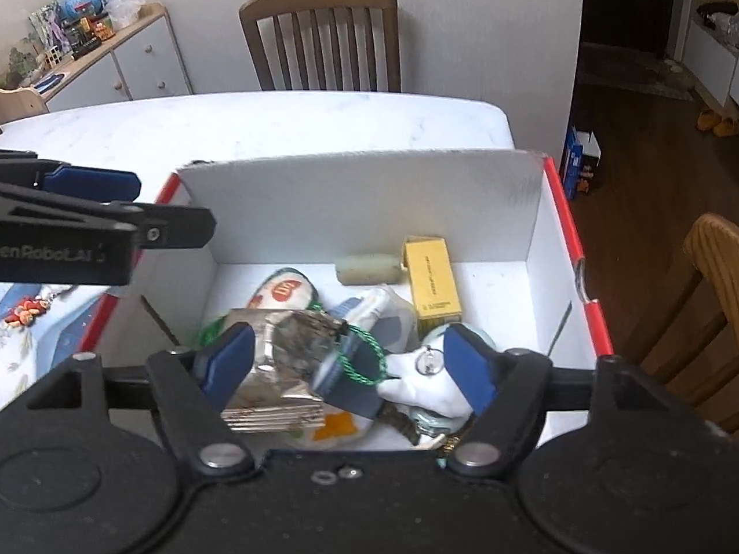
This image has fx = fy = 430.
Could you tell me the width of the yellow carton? 3.2 cm
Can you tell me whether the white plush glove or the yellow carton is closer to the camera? the white plush glove
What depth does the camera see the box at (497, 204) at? 30.7 cm
